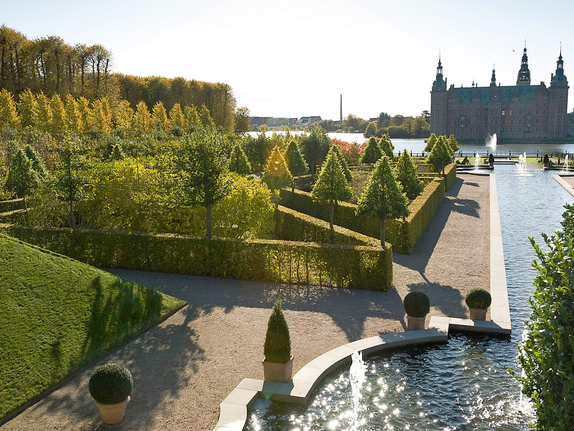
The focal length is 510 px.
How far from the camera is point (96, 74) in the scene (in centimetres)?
6774

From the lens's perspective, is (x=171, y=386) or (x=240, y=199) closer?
(x=171, y=386)

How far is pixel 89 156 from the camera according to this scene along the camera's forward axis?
21.7 metres

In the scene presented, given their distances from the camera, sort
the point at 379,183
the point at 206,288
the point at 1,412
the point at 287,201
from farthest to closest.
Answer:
the point at 287,201 > the point at 379,183 > the point at 206,288 > the point at 1,412

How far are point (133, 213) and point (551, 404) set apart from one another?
59.5 ft

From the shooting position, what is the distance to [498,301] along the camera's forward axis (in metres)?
14.2

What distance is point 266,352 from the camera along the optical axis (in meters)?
9.81

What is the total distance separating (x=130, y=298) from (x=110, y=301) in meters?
0.61

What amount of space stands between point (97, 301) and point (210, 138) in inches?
285

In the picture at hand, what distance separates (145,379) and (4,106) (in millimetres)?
42945

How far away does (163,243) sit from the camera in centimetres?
1745

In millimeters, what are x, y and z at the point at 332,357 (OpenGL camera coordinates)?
(967, -3018, -10877)

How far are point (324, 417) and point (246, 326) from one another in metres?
4.28

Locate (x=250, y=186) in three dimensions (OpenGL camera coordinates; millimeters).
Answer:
(-1463, 1138, -20112)

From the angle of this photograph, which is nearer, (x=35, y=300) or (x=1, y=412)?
(x=1, y=412)

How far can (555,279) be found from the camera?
4.92 meters

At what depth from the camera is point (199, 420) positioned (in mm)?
8624

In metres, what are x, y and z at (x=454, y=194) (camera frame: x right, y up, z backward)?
(12.06, 1.52, -37.04)

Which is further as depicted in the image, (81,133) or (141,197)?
(81,133)

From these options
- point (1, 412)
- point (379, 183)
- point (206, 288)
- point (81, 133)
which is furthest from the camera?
point (81, 133)

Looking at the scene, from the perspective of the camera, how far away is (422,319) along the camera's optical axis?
1251 centimetres

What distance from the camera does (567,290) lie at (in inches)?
185

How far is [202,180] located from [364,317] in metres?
7.36
